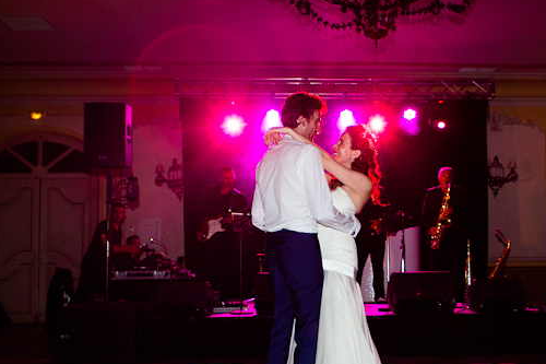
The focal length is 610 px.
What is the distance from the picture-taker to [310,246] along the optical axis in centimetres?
269

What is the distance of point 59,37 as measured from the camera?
8092mm

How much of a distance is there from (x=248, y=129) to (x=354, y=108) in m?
1.56

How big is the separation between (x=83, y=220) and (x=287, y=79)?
3680 millimetres

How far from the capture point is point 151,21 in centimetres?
747

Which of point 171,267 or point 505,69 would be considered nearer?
point 171,267

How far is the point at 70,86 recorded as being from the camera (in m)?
9.47

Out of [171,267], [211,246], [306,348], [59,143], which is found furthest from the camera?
[59,143]

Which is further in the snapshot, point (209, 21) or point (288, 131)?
point (209, 21)

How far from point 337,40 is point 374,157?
5118 mm

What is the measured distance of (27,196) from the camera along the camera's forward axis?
965 cm

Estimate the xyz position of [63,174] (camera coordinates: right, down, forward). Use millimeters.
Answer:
(-3085, -94, 9643)

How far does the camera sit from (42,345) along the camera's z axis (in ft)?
21.5

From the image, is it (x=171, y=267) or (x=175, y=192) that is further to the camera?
(x=175, y=192)

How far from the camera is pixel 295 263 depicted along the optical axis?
105 inches

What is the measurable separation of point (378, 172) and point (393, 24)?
200cm

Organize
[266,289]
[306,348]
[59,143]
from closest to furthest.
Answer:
[306,348]
[266,289]
[59,143]

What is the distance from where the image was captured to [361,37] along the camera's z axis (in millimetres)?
7829

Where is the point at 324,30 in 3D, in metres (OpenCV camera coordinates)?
(0.64, -1.84, 7.59)

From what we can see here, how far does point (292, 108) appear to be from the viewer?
9.42ft

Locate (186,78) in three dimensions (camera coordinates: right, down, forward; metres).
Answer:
(-1.19, -1.44, 8.97)

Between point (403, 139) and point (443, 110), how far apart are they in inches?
28.2

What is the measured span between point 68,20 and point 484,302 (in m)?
5.57
